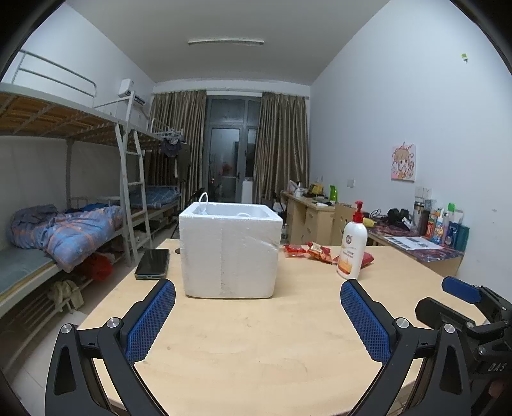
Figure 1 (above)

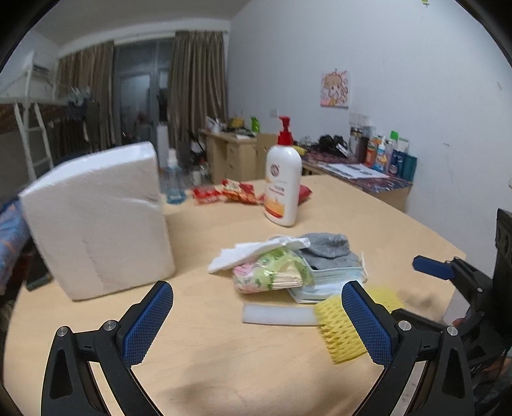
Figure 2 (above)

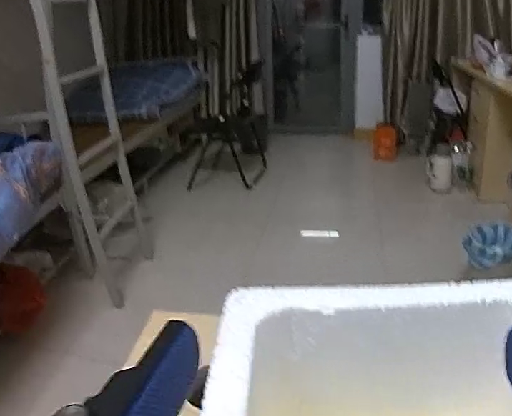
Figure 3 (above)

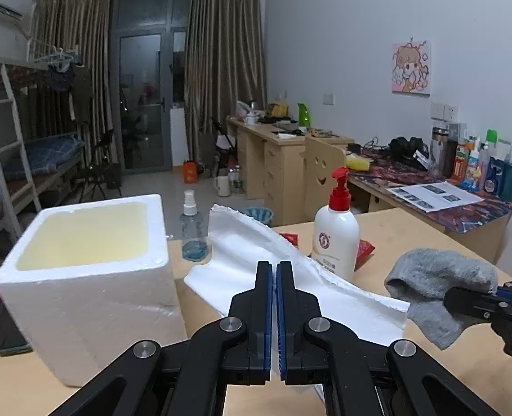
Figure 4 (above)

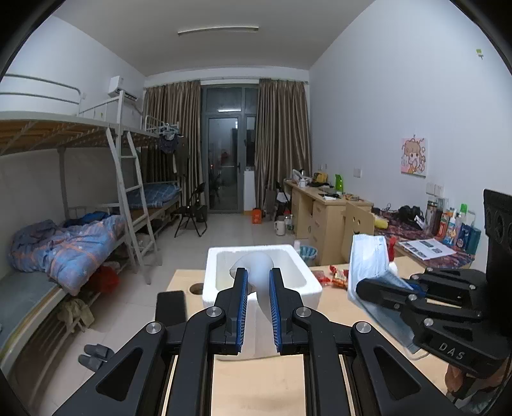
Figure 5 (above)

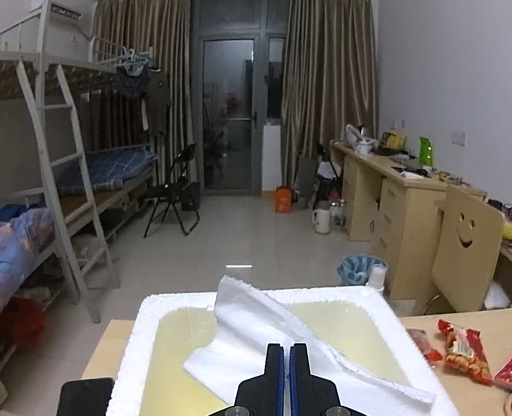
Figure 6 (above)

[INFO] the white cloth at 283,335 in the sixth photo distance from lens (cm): 12
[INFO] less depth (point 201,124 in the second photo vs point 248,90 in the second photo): point 248,90 in the second photo
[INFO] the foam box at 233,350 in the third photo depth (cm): 19
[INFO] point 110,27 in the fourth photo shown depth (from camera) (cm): 271
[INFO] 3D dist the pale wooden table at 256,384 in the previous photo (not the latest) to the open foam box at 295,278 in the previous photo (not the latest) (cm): 21
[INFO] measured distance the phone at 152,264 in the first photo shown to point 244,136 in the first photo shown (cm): 378
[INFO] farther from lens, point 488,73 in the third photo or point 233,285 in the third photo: point 488,73 in the third photo
